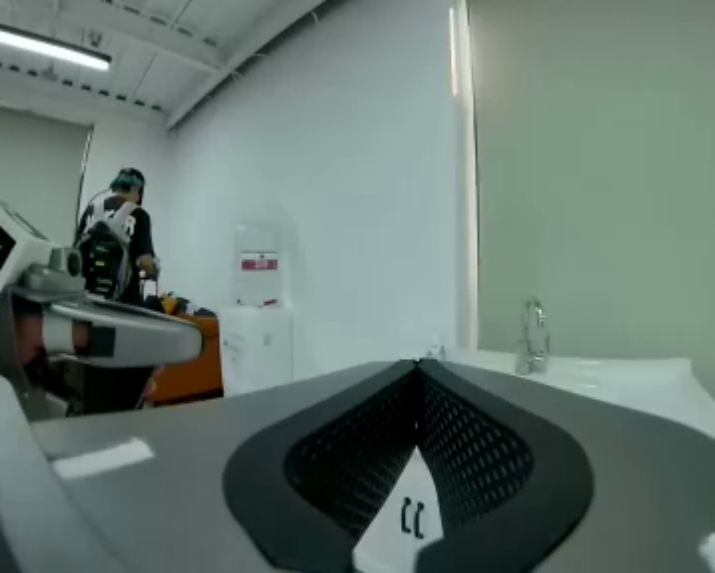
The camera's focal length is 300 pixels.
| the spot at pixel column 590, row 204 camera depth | 81.6 cm |
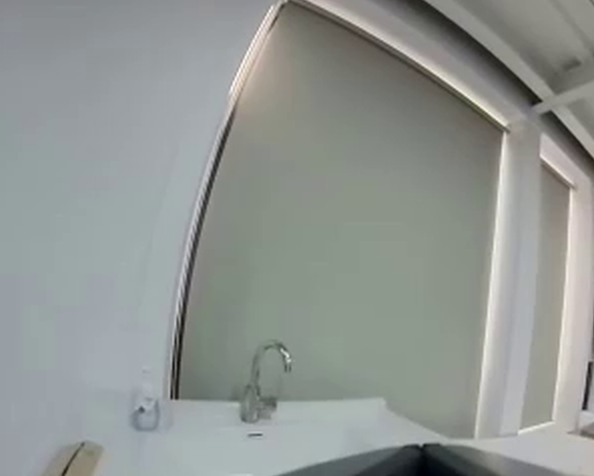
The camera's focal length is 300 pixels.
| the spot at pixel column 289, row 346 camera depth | 110.8 cm |
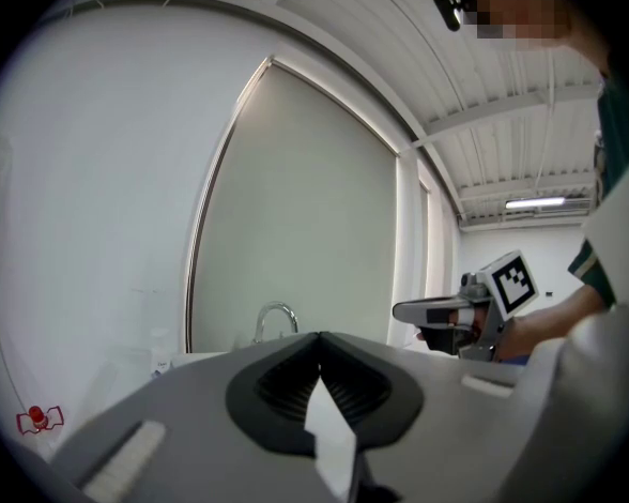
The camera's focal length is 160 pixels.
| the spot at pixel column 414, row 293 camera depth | 133.4 cm |
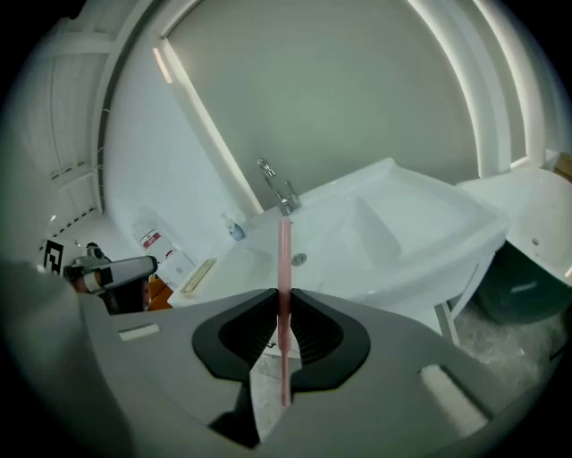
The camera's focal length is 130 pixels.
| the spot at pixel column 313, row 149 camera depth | 62.3 cm |
